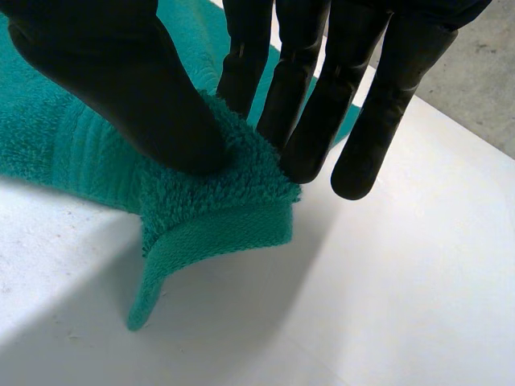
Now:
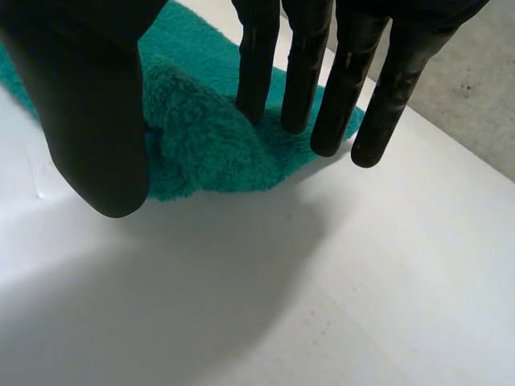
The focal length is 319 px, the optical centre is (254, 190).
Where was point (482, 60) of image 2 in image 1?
out of view
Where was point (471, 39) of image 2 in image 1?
out of view
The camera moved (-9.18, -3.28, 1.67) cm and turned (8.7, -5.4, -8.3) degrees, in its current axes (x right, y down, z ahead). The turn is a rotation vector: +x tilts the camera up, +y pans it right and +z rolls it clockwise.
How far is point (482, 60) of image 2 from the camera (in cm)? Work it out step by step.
Match in image 1: out of view, so can't triangulate
Depth ≈ 51.1 cm
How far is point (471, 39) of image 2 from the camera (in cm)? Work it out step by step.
Match in image 1: out of view, so can't triangulate
Depth ≈ 51.2 cm
